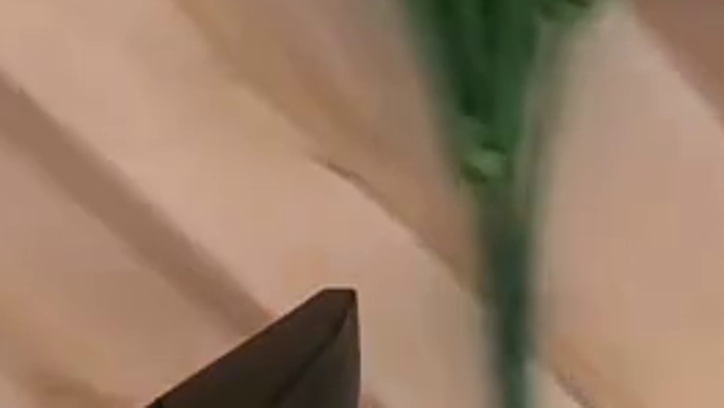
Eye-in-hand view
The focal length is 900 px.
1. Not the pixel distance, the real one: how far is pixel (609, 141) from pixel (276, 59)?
5.4 centimetres
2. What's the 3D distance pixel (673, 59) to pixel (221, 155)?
7.8 centimetres
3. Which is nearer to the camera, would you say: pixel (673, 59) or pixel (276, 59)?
pixel (673, 59)
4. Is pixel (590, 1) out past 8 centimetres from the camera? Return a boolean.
true
